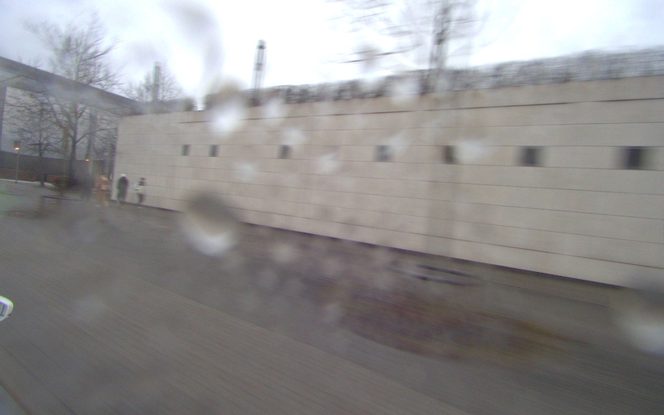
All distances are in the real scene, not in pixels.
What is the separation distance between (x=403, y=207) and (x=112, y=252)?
29.1ft

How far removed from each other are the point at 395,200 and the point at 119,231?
8.92 metres

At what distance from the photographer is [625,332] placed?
17.3 ft

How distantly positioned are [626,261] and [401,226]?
6.28m

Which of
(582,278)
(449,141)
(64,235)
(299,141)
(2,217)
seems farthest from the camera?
(299,141)

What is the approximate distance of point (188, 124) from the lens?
62.3 feet

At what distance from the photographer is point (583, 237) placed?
9.54 meters

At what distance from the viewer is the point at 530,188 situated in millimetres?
10252

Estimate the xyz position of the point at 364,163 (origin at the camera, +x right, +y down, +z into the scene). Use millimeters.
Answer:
(1192, -2008, 13212)

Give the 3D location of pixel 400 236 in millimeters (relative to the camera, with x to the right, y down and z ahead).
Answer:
(2414, 675, 12314)

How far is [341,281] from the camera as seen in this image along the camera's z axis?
43.6ft

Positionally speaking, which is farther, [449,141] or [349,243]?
[349,243]

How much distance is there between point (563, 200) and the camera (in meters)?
9.80

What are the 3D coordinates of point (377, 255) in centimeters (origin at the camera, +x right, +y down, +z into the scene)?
(140, 117, 1076)

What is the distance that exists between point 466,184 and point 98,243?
10.4 metres

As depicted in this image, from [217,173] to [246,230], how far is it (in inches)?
216

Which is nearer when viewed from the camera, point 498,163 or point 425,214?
point 498,163

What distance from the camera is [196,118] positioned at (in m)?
18.6

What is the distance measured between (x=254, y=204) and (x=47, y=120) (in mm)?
22533

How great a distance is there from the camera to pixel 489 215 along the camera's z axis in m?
10.8

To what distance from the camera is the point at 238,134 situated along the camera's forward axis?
16.9 m

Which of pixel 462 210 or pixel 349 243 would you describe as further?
pixel 349 243

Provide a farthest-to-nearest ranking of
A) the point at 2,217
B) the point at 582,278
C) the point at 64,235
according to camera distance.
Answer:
the point at 2,217, the point at 582,278, the point at 64,235
